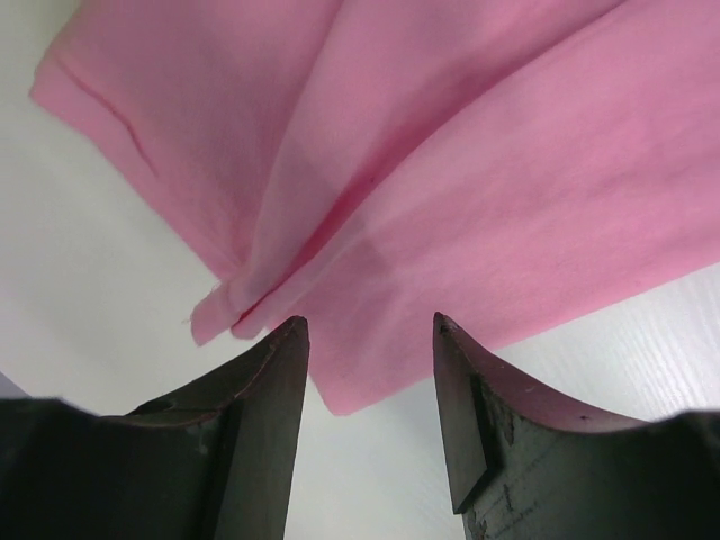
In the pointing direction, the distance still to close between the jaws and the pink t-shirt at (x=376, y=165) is 6 cm.
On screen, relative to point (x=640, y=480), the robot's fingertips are higher.
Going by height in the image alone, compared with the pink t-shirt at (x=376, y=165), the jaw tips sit lower.
